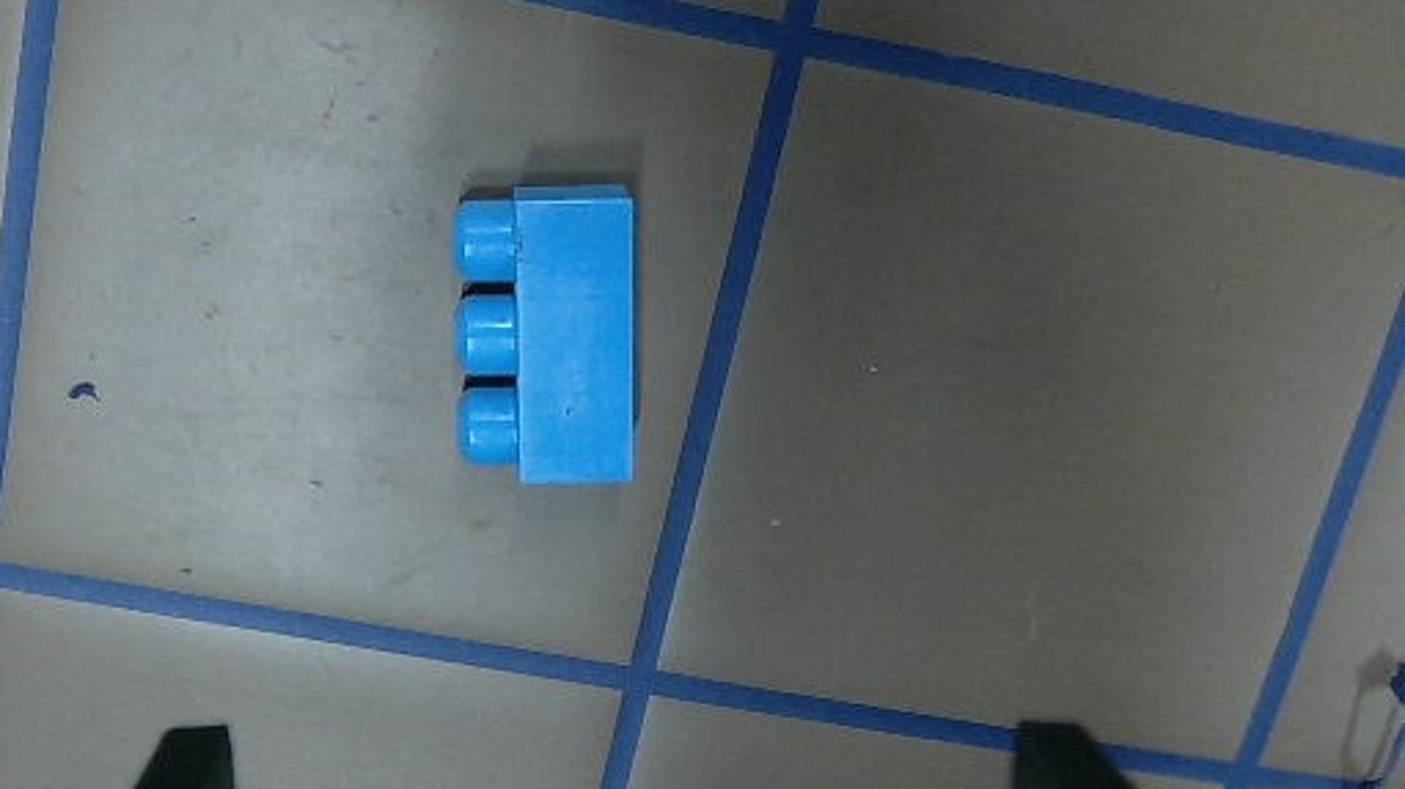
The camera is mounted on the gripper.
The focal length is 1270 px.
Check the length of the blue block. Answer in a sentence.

That's around 3.8 in.

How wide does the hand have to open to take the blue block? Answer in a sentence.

My estimate is 2.2 in.

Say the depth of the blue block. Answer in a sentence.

Its depth is about 16.1 in.

